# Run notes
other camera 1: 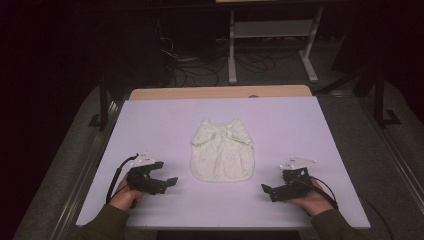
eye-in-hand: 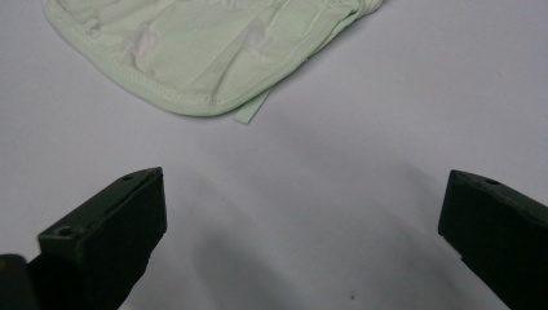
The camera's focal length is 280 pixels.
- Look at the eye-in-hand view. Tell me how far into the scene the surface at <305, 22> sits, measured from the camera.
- Roughly 16.1 centimetres.
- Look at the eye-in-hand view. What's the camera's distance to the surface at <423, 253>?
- Roughly 10.2 centimetres.
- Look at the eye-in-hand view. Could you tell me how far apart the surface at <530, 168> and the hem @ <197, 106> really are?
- Roughly 14.8 centimetres.
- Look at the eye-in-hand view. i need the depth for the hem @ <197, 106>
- Roughly 13.6 centimetres.
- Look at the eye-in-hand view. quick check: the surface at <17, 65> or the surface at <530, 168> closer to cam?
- The surface at <530, 168>.
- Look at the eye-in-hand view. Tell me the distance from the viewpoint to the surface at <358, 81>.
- Roughly 14.3 centimetres.
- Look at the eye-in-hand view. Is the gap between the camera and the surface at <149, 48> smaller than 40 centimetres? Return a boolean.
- True
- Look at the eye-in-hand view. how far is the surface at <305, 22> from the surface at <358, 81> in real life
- Roughly 4.9 centimetres.
